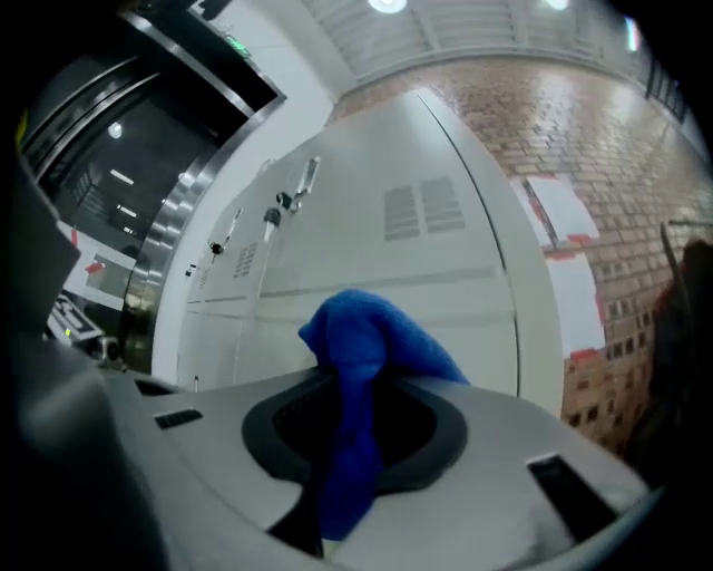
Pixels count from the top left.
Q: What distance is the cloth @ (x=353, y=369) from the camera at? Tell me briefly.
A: It's about 88 mm away.
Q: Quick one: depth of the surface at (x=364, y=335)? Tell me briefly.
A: I'd estimate 91 mm.
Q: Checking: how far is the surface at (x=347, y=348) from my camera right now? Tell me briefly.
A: 90 mm.
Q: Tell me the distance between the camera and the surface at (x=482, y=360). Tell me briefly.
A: About 80 mm from the camera.
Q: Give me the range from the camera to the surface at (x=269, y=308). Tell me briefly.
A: 186 mm from the camera.
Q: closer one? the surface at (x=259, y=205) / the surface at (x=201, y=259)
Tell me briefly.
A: The closer one is the surface at (x=259, y=205).
